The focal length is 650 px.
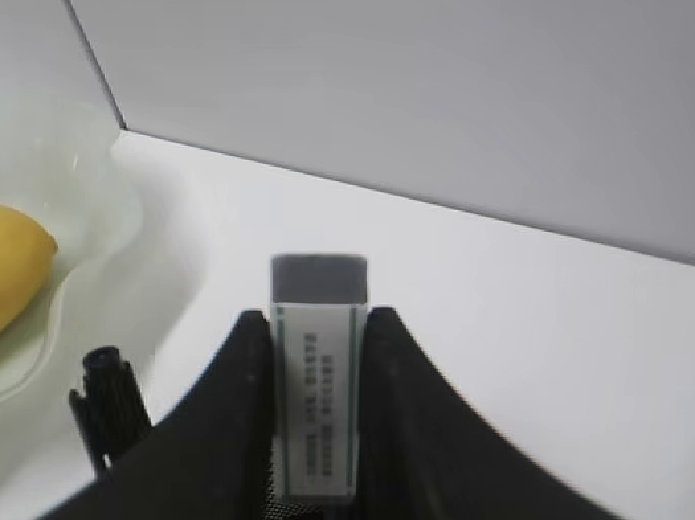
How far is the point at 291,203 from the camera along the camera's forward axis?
0.33 metres

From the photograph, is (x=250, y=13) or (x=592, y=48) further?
(x=250, y=13)

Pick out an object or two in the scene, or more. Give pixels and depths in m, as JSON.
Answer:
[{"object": "eraser", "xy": [317, 380], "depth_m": 0.110}]

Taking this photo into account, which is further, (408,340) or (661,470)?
(661,470)

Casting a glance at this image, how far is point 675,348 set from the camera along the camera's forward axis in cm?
25.6

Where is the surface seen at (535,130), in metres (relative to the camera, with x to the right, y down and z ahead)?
(0.075, -0.052, 0.260)

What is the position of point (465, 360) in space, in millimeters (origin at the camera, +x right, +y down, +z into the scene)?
(46, 39, 258)

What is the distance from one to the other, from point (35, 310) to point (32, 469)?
0.08m

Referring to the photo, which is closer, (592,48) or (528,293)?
(592,48)

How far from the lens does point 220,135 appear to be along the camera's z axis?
0.35m

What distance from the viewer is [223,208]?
330 millimetres

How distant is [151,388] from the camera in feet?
0.87

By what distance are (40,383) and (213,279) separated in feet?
0.27

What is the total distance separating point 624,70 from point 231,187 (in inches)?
7.70

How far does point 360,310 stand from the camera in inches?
4.11

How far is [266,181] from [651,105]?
0.18 m

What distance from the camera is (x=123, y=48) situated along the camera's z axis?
32.5 cm

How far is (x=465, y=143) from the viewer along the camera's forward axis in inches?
11.04
